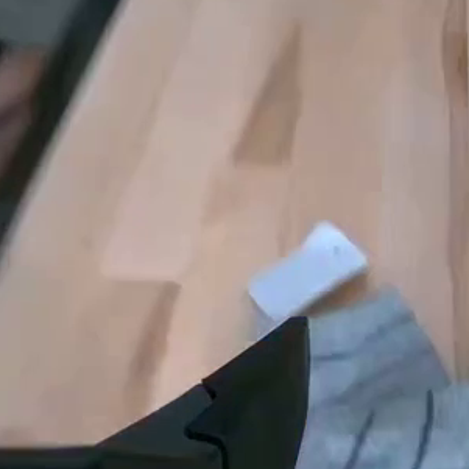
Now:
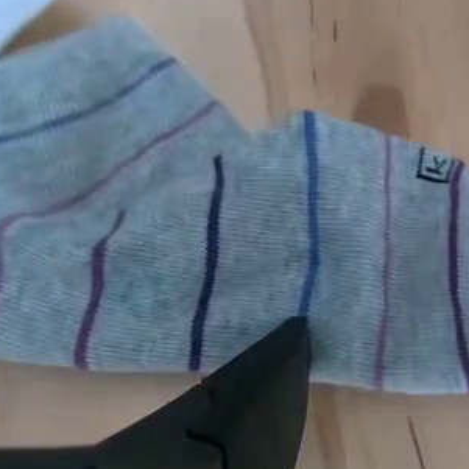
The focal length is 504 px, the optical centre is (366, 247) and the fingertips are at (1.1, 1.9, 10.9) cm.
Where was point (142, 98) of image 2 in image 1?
[391, 337]
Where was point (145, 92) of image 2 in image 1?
[394, 334]
